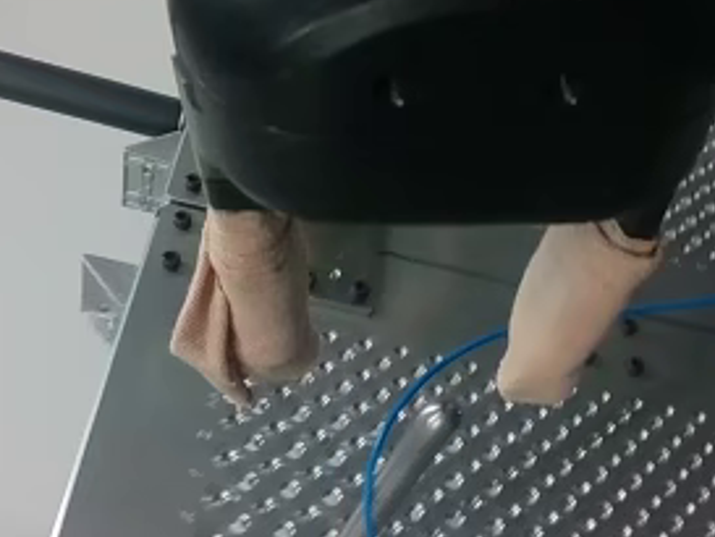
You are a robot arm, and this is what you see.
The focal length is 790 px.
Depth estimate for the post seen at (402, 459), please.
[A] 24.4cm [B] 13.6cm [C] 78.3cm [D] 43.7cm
A
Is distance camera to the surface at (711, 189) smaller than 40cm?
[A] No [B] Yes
A
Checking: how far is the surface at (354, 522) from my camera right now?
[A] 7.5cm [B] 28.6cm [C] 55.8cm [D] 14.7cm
B
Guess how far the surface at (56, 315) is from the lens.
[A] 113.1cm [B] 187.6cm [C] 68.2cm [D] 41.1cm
D
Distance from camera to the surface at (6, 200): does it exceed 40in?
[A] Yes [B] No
B
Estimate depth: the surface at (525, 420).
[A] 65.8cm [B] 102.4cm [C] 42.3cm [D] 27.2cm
C
